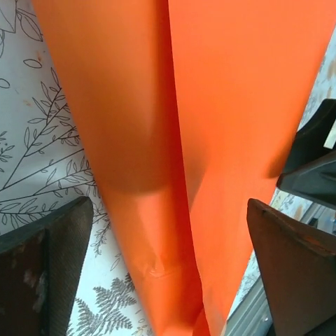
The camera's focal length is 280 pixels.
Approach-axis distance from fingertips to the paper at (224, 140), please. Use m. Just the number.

0.040

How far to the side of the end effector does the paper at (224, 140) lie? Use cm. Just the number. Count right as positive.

+3.4

